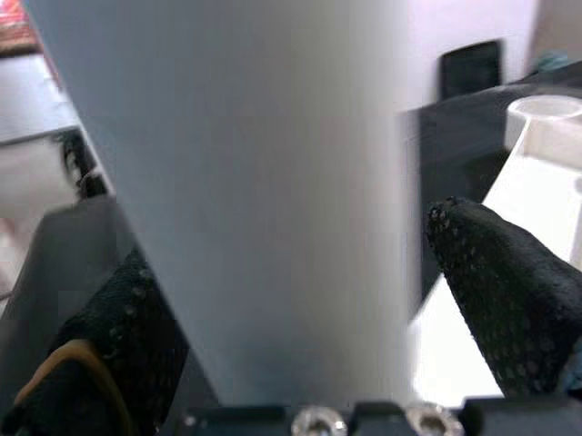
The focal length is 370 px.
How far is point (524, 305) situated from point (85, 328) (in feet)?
0.240

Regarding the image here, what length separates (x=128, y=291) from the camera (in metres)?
0.067

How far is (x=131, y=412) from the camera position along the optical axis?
0.212 ft

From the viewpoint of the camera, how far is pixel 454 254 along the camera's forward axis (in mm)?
87

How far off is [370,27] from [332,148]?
0.049 feet

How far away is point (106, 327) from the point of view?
6.0 centimetres

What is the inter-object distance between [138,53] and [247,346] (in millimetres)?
49

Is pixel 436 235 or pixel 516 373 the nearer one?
pixel 516 373

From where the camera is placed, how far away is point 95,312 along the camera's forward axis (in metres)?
0.063

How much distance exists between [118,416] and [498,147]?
0.449m

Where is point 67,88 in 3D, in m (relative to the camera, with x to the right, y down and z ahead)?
(-0.036, -0.020, 0.059)

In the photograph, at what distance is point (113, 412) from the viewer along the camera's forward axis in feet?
0.202

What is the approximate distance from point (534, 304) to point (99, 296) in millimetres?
75

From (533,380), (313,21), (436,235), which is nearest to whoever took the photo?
(313,21)

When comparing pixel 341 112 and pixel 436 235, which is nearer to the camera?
pixel 341 112

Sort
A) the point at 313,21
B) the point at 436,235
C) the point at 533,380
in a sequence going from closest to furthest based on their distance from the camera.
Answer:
the point at 313,21 → the point at 533,380 → the point at 436,235

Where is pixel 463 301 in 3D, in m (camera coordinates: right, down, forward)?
(0.038, 0.020, 0.082)

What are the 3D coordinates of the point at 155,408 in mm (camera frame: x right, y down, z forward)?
(-25, 37, 69)

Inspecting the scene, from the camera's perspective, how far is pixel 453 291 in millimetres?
86

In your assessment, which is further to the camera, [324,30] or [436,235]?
[436,235]

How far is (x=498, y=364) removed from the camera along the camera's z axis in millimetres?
71

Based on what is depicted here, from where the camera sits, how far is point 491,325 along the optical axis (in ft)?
0.236
